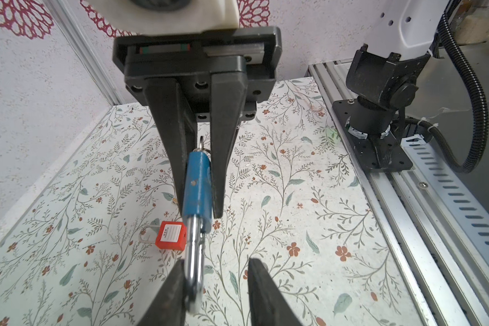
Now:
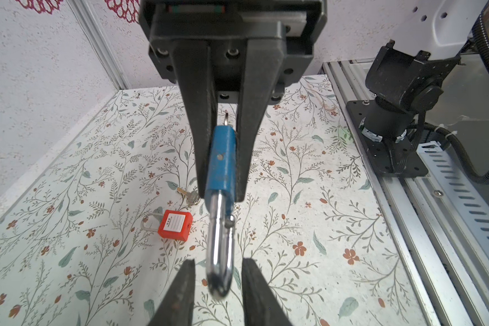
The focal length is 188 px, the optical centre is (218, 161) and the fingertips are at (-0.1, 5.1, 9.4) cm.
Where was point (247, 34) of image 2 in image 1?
[210, 69]
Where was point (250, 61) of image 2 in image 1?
[214, 94]
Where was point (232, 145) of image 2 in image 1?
[205, 170]
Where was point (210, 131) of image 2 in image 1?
[186, 157]
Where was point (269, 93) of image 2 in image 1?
[235, 119]
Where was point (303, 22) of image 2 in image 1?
[262, 52]
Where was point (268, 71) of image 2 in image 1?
[232, 101]
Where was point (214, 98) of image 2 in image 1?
[190, 122]
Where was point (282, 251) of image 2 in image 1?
[276, 253]
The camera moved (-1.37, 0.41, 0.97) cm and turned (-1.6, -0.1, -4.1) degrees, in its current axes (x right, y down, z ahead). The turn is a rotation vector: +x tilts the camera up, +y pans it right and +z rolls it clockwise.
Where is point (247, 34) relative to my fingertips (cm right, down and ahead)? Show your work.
In image 1: (210, 69)
Lens distortion: small
Without the rotation = (210, 69) rotated by (1.6, 0.1, 4.1) degrees = (217, 62)
Shift in x = 217 - 247 = -30 px
Pixels from centre = 217 - 218 = -1 px
Depth = (focal length × move right - pixels from centre × move ahead) / shift = (188 × (-1.37) - (-1) × 0.97) / (-30) = (-257.56 - (-0.97)) / (-30) = -256.59 / (-30) = 8.6 cm
Right of the camera ≈ 1.3 cm
Down from the camera ≈ -5.5 cm
From the fingertips = (right, down, depth) - fingertips = (1.3, -5.5, 8.6) - (-0.1, 5.1, 9.4) = (1.4, -10.6, -0.8) cm
If I closed now, would that point be between the fingertips? no
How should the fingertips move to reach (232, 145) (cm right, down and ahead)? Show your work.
In image 1: (205, 170)
Lens distortion: small
Without the rotation = (205, 170) rotated by (1.6, 0.1, 4.1) degrees = (205, 164)
Shift in x = 205 - 232 = -27 px
Pixels from centre = 205 - 218 = -13 px
Depth = (focal length × move right - pixels from centre × move ahead) / shift = (188 × (-1.37) - (-13) × 0.97) / (-27) = (-257.56 - (-12.61)) / (-27) = -244.95 / (-27) = 9.1 cm
Right of the camera = (x - centre x) × depth / focal length = (232 - 218) × 9.1 / 188 = 0.7 cm
Down from the camera = (y - centre y) × depth / focal length = (145 - 161) × 9.1 / 188 = -0.8 cm
From the fingertips = (right, down, depth) - fingertips = (0.7, -0.8, 9.1) - (-0.1, 5.1, 9.4) = (0.8, -5.9, -0.3) cm
If I closed now, would that point be between the fingertips? no
